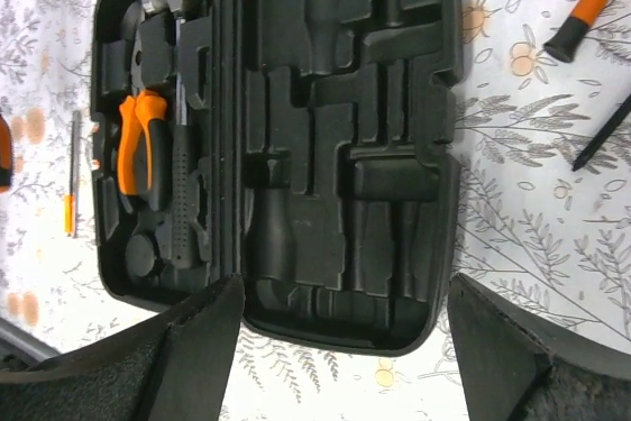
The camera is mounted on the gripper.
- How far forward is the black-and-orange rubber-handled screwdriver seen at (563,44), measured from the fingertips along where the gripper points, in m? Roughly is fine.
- approximately 0.12 m
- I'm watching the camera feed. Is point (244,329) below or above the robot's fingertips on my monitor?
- below
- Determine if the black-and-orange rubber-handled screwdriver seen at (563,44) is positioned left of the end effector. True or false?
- false
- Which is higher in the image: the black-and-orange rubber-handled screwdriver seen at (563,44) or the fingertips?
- the black-and-orange rubber-handled screwdriver seen at (563,44)
